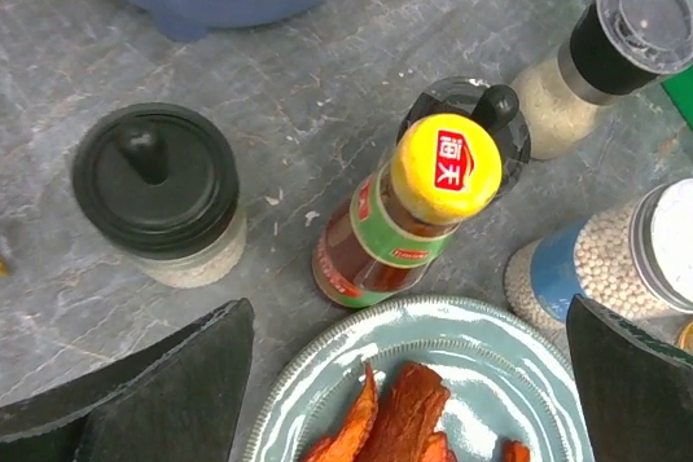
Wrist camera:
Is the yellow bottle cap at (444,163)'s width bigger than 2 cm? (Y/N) Y
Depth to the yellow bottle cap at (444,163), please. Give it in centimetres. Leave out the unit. 16.6
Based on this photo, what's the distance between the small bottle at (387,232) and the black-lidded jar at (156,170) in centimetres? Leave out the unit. 8.9
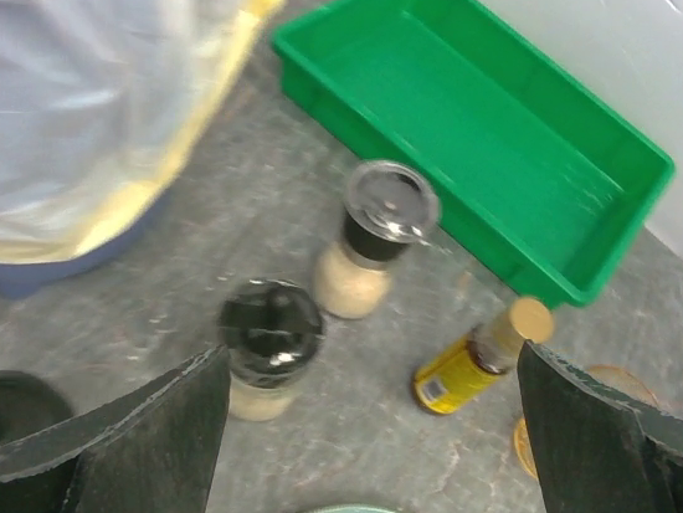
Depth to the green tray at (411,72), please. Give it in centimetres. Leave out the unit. 59.7
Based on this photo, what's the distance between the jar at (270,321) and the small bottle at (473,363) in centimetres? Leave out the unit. 13.3
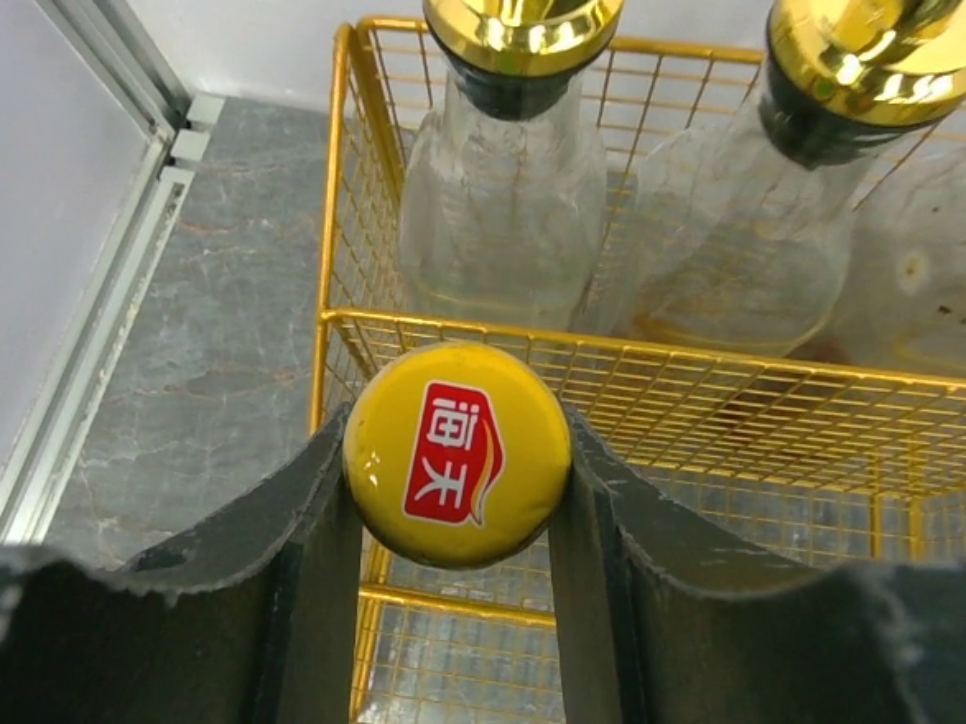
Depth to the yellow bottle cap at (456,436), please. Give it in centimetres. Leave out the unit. 10.3
